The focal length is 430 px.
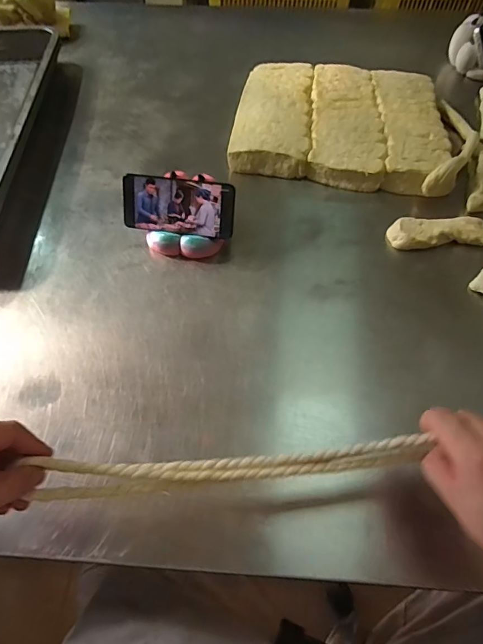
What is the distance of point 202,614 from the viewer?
0.514 meters

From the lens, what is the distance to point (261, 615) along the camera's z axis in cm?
54.2

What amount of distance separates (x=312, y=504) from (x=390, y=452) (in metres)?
0.116

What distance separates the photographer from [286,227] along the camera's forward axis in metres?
0.652

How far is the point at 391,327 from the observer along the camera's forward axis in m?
0.568

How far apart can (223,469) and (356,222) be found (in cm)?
44.4

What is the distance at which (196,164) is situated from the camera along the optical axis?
73.3cm

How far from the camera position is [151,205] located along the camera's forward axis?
0.610m

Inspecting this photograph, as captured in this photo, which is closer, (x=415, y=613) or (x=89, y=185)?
(x=415, y=613)

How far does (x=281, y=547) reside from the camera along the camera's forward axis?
1.478 feet

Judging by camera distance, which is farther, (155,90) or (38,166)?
(155,90)

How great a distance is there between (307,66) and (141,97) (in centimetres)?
32.8

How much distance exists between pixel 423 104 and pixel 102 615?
90.3cm

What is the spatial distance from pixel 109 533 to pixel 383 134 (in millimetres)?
694

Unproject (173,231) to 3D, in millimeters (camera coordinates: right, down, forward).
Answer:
(-98, -131, 619)

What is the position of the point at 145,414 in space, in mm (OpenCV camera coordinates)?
(-111, 107, 499)

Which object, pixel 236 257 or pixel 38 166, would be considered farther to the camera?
pixel 38 166

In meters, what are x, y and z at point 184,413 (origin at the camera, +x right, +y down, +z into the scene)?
(-0.066, 0.106, 0.498)

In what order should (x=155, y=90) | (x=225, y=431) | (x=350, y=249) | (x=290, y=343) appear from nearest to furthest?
(x=225, y=431)
(x=290, y=343)
(x=350, y=249)
(x=155, y=90)

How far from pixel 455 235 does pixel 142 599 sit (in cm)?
63.6

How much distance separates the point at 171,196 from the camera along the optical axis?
1.966ft

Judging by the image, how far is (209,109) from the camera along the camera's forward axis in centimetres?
81.9

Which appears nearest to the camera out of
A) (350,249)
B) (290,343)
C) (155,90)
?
(290,343)
